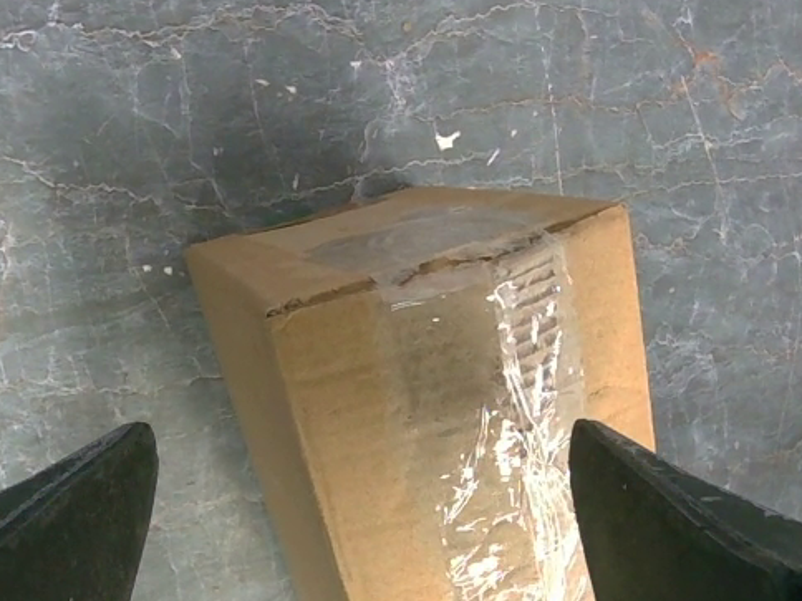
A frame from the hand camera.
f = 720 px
Prompt: how much further does the gripper need to advance to be level with the box @ x=423, y=317
Use m. No need to be exact. Just the number.
Response: 0.02

Prompt: Is my end effector aligned on the box @ x=423, y=317 inside 0.04m? Write 1 for yes and 0 for no.
Response: 1

